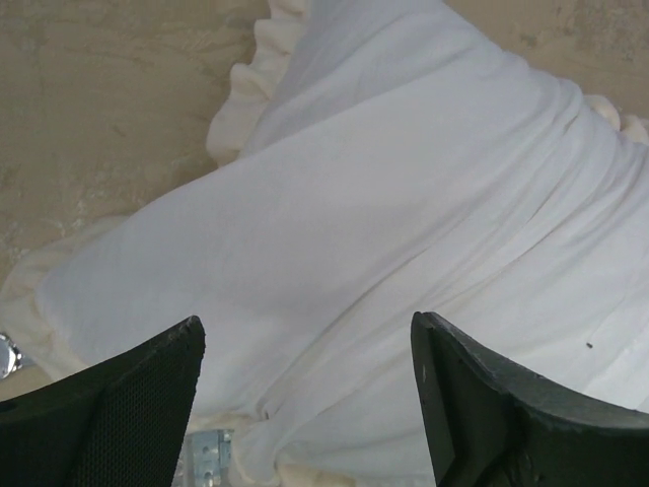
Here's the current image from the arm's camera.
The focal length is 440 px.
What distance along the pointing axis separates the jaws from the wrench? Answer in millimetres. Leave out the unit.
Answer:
70
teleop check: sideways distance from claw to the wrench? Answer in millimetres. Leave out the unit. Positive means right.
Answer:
-234
